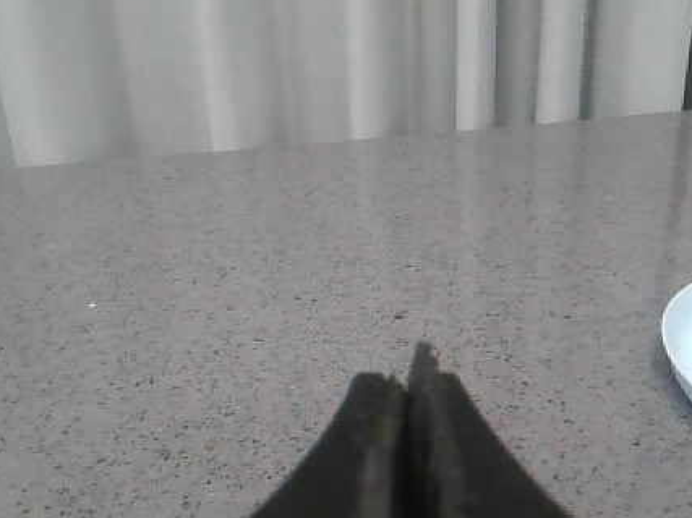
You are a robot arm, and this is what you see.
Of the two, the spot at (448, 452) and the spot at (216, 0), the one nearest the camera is the spot at (448, 452).
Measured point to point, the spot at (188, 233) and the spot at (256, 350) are 18 cm apart.
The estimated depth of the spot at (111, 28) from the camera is 72 cm.
